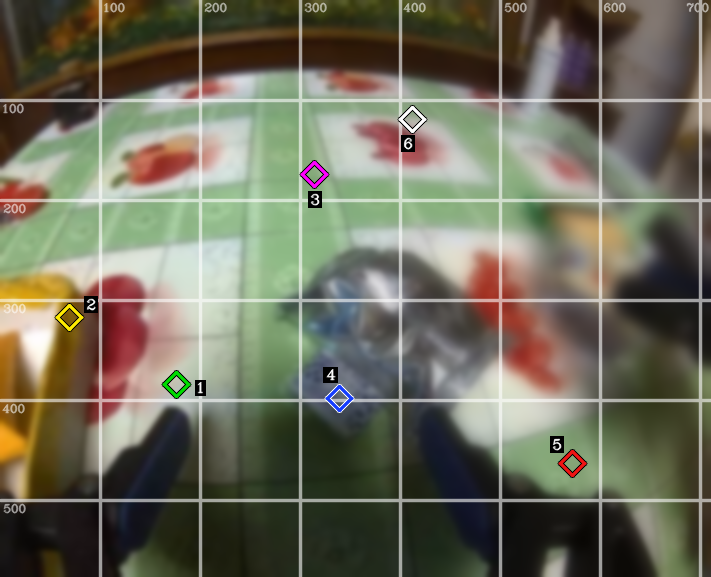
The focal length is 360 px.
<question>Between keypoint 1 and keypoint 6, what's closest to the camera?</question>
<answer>keypoint 1</answer>
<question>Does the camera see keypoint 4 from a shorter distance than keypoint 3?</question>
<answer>yes</answer>
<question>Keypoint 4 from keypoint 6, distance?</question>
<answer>approx. 32.2 cm</answer>
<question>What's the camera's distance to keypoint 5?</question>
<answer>approx. 12.8 cm</answer>
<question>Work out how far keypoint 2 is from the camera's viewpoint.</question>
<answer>approx. 10.8 cm</answer>
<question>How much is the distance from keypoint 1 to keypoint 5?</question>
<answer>approx. 18.3 cm</answer>
